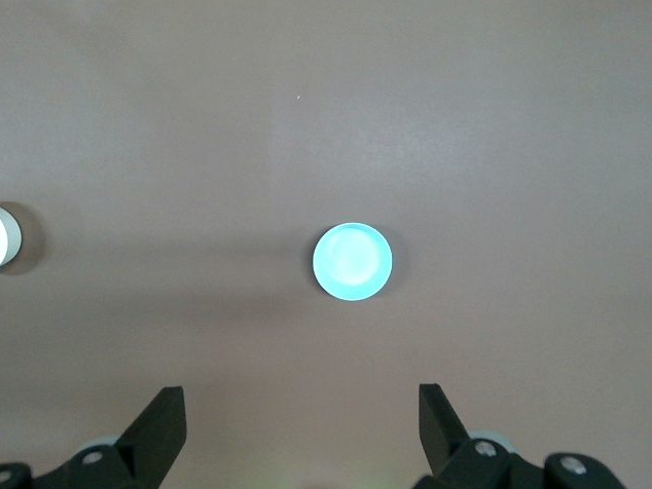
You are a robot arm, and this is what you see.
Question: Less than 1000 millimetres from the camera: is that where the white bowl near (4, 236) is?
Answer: Yes.

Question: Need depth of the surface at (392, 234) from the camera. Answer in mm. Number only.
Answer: 632

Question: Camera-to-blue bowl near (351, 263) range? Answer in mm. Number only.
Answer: 632

